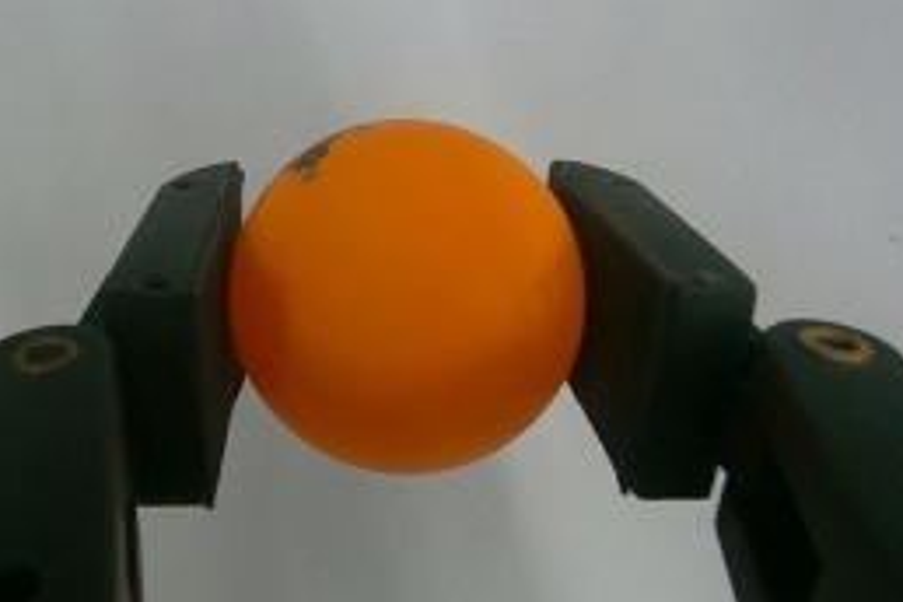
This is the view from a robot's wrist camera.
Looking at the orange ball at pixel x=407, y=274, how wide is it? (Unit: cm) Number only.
4.1
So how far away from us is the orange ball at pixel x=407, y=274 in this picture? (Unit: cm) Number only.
8.2
